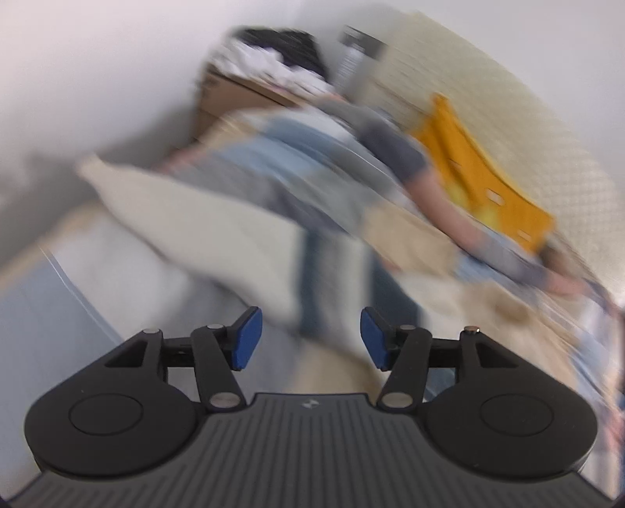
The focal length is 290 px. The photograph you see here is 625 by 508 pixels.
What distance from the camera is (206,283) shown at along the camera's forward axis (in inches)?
13.16

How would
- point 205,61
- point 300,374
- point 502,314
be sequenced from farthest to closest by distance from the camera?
point 205,61
point 502,314
point 300,374

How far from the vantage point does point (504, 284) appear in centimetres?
67.3

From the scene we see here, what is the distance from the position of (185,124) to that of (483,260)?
1.109 metres

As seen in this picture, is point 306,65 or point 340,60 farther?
point 340,60

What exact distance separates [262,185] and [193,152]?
172 mm

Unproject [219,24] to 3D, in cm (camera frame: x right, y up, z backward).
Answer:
(-34.0, 78.0, -76.9)

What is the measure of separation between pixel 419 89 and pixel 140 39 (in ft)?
3.211

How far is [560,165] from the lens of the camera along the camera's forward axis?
2.808ft

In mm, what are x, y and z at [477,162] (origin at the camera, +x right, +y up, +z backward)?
(565, 298, -897)

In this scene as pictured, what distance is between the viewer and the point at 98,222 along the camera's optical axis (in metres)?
0.321

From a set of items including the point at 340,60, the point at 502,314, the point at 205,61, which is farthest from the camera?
the point at 340,60

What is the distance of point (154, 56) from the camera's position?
645 millimetres

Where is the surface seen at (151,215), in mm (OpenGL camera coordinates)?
(-216, 41, -341)

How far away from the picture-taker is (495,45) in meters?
0.826

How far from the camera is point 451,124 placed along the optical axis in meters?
0.875

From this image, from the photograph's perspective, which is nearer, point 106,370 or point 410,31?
point 106,370

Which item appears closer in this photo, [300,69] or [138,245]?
[138,245]

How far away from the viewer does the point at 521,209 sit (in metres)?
0.884

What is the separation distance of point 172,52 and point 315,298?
0.881 metres

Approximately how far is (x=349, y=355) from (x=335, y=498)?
0.331 meters

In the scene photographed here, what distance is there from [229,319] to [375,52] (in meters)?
1.177

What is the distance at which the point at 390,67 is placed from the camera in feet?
3.184
